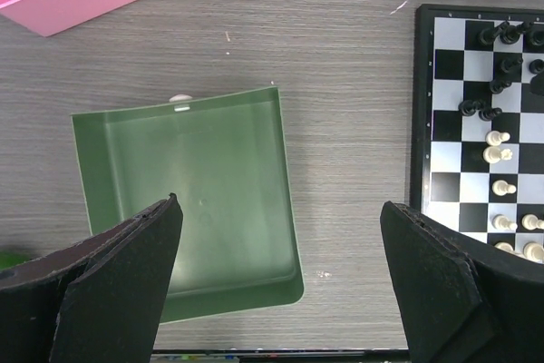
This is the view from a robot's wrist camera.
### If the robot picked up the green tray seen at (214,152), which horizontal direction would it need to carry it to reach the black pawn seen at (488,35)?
right

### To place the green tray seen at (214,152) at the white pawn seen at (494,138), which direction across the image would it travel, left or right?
right

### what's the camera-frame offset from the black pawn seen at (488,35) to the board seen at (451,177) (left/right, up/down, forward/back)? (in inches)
1.3 inches left, 5.7 inches down, 0.4 inches forward

